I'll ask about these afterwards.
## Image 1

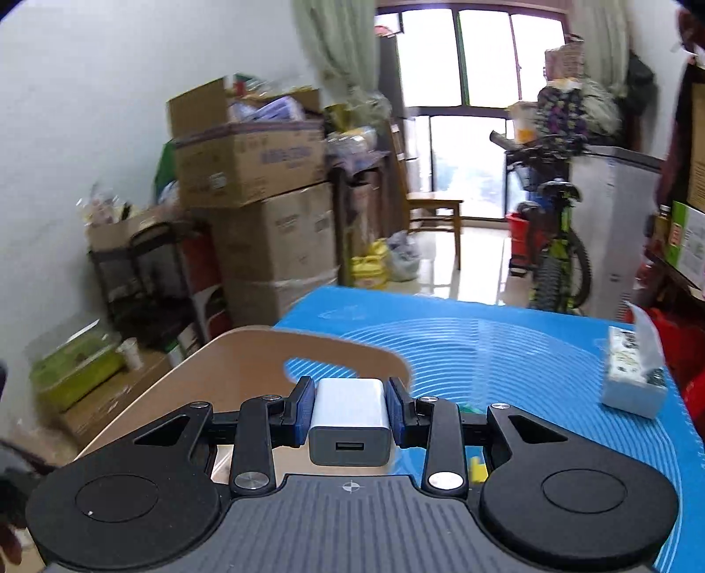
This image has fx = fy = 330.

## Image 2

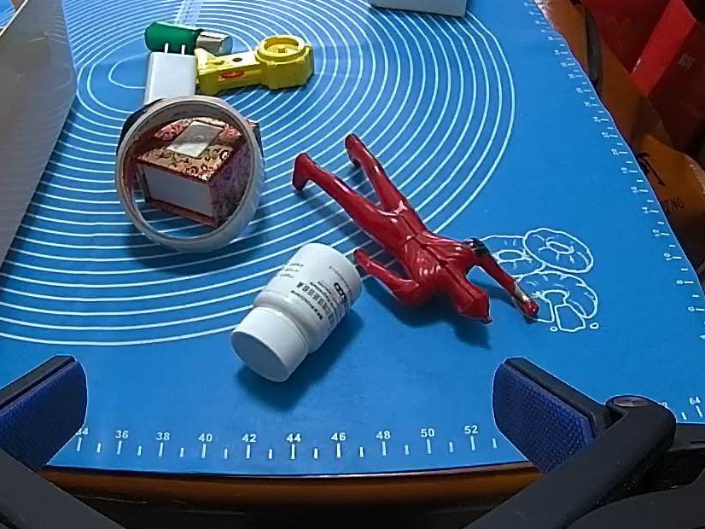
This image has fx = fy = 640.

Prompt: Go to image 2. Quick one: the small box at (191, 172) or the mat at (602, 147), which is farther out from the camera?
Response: The mat.

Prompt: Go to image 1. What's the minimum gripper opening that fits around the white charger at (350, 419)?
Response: 1.0 inches.

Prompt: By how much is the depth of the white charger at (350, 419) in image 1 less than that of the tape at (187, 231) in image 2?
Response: 10.3 inches.

